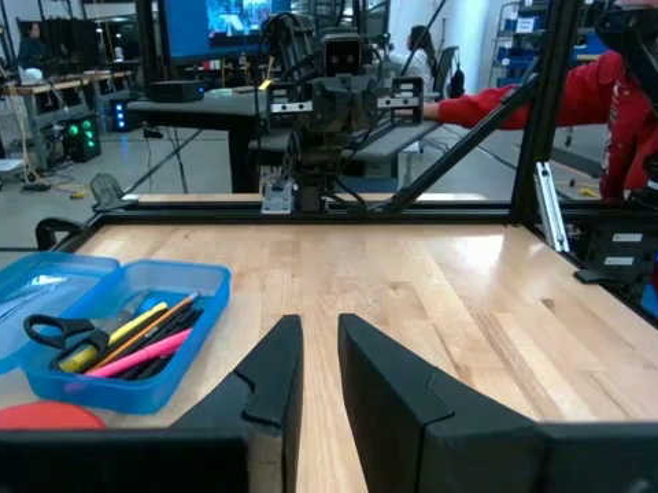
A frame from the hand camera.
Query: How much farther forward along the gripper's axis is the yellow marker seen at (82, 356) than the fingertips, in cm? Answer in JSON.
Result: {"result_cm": 26.5}
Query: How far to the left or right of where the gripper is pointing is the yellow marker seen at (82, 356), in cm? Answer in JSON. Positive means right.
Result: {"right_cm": -19.3}
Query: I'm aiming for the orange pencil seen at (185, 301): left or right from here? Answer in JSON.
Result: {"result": "left"}
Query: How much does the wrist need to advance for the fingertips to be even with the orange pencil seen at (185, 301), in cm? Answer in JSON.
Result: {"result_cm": 35.5}
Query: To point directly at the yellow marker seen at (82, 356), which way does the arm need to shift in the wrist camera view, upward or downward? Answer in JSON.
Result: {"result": "down"}
